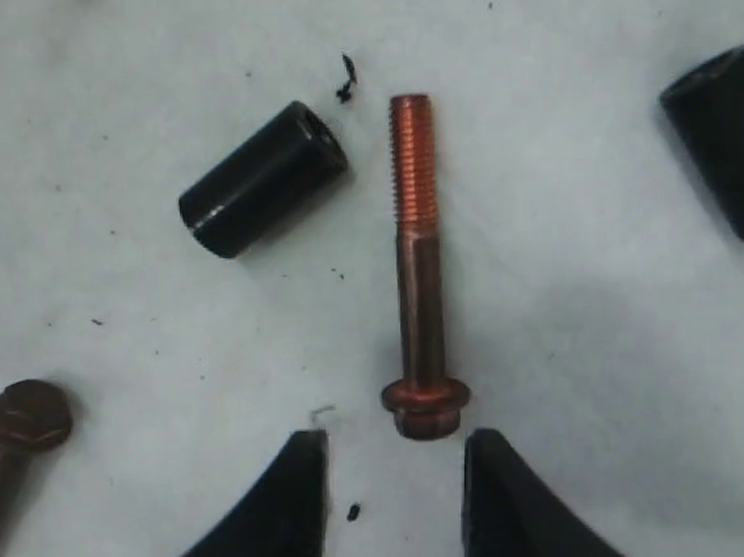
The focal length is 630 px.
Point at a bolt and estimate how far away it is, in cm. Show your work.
Location: (419, 296)
Opposite edges: (425, 95), (425, 439)
Apparent span = 439 - 95 = 344 px
Physical span: about 8.3 cm
Distance = focal length * physical span / apparent span = 630 * 8.3 / 344 = 15.2 cm
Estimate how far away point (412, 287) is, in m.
0.153
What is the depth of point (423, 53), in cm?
14.6
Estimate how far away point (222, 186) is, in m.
0.147
